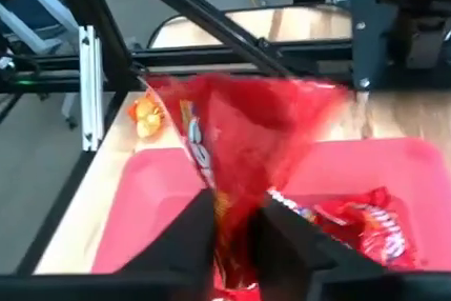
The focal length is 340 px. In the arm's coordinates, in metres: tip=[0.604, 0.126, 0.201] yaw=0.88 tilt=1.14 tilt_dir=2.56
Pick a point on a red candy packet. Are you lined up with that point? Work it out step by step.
Red candy packet: at (251, 131)
Going straight down, the gripper lands at: (236, 202)
Gap right in the image ~ 0.008 m
Gap up in the image ~ 0.004 m
Image right, in the arm's axes = (cos(yaw), sin(yaw)) = (cos(0.88), sin(0.88)) = (0.637, 0.771)
Image up, in the arm's axes = (-sin(yaw), cos(yaw)) = (-0.771, 0.637)
Move = gap right * image right + gap up * image up = 0.008 * (0.637, 0.771) + 0.004 * (-0.771, 0.637) = (0.002, 0.009) m
New position = tip + move = (0.604, 0.126) + (0.002, 0.009) = (0.606, 0.135) m
Length of the move = sqrt(0.002**2 + 0.009**2) = 0.009 m
Lined up (within 0.02 m)? 0.009 < 0.02, so yes
